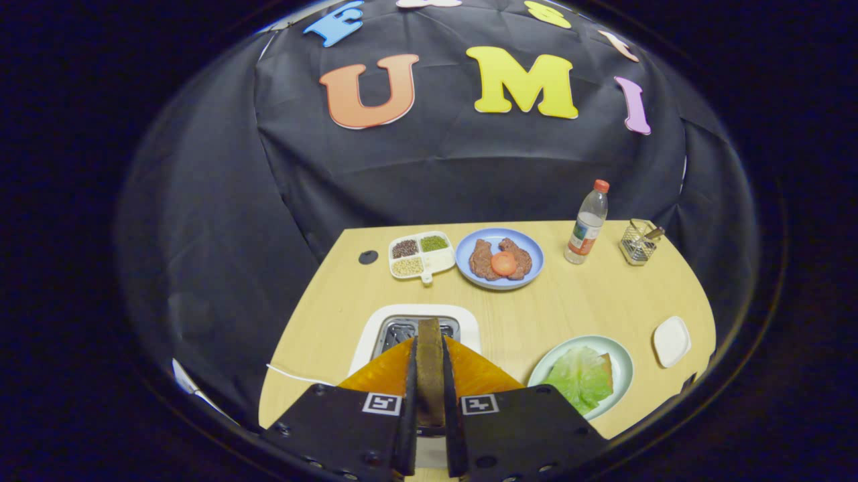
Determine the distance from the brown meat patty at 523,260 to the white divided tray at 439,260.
about 19.7 cm
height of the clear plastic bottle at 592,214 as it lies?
about 23.9 cm
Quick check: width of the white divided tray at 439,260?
about 16.4 cm
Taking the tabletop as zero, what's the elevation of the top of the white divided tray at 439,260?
about 2.1 cm
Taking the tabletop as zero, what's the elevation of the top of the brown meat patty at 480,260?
about 2.5 cm
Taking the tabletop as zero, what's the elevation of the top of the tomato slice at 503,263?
about 3.3 cm
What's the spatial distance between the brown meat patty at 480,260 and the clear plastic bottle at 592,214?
about 28.3 cm
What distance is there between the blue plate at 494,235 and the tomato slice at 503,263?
about 12.6 cm
